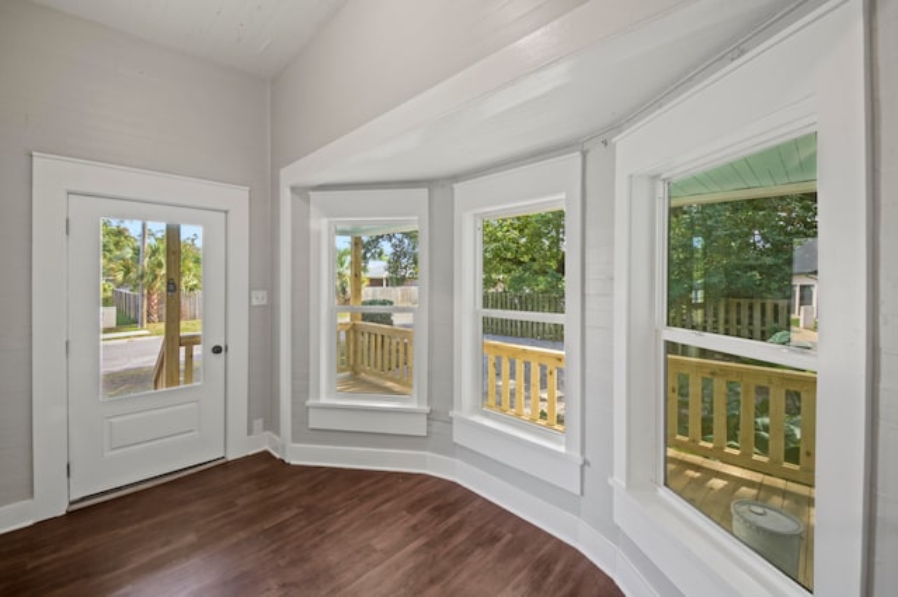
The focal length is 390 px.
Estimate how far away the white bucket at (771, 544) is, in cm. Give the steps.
Edge pixels: (731, 504), (801, 555)
Actual size ~ 28.7 cm
Size in pixels = sqrt((801 - 731)**2 + (555 - 504)**2) = 87 px
Distance from the camera = focal length * actual size / size in pixels = 390 * 28.7 / 87 = 128.7 cm
